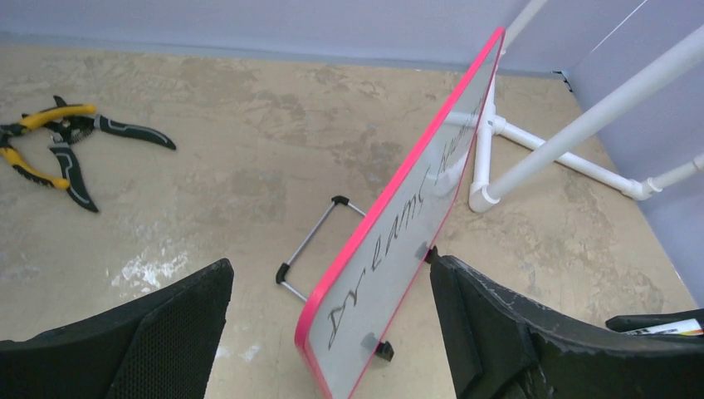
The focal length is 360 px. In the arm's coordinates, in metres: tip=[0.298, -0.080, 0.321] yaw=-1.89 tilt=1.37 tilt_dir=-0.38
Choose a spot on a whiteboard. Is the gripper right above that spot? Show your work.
Whiteboard: pixel (343, 297)
Where the gripper would land: (320, 285)
Offset right in the picture ≈ 0.020 m
Offset up in the picture ≈ 0.003 m
Picture right, in the arm's axes = (cos(yaw), sin(yaw)) = (cos(-1.89), sin(-1.89)) = (-0.314, -0.949)
Picture up, in the arm's axes = (-sin(yaw), cos(yaw)) = (0.949, -0.314)
Move = offset right * picture right + offset up * picture up = 0.020 * (-0.314, -0.949) + 0.003 * (0.949, -0.314) = (-0.003, -0.020) m
New position = tip + move = (0.298, -0.080) + (-0.003, -0.020) = (0.295, -0.100) m
Distance to move = sqrt((-0.003)^2 + (-0.020)^2) = 0.02022 m
Lined up (within 0.02 m)? 0.02022 >= 0.02, so no
